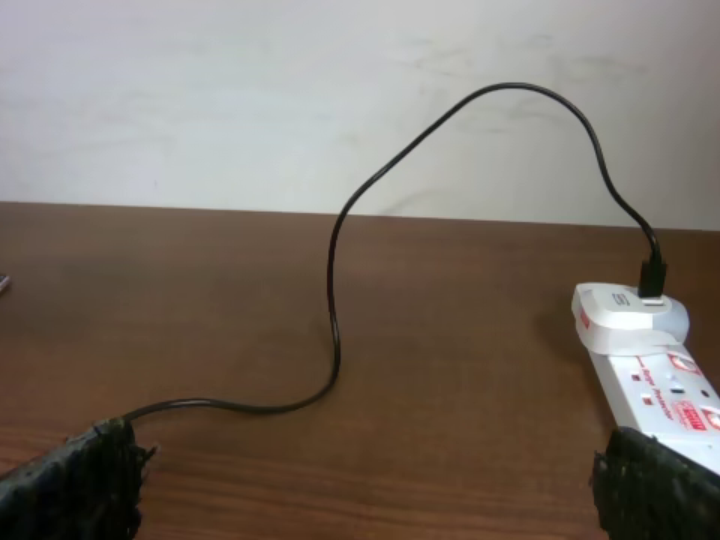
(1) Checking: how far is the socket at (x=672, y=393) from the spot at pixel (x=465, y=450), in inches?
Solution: The distance is about 5.2 in.
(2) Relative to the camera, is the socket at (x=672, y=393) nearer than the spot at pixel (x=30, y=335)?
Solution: Yes.
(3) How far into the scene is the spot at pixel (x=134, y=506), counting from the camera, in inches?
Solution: Approximately 3.8 in.
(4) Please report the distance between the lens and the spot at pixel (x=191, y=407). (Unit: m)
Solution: It's about 0.341 m away.
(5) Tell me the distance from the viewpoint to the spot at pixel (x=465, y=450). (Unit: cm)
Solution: Maybe 30.2 cm.
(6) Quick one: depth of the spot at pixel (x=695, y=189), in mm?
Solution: Around 551 mm.
